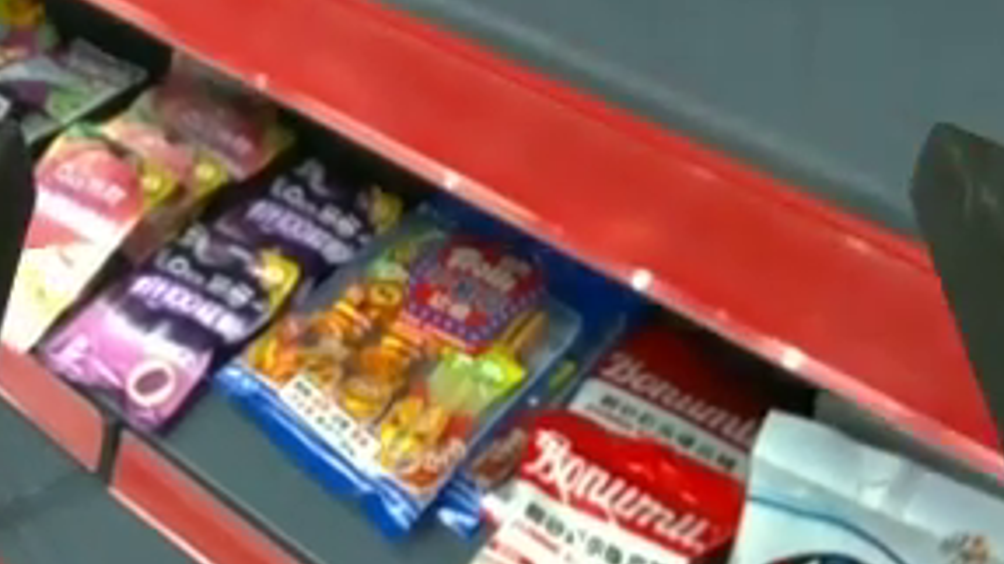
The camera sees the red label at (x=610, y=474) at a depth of 65.2 cm.
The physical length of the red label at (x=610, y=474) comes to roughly 12.0 cm.
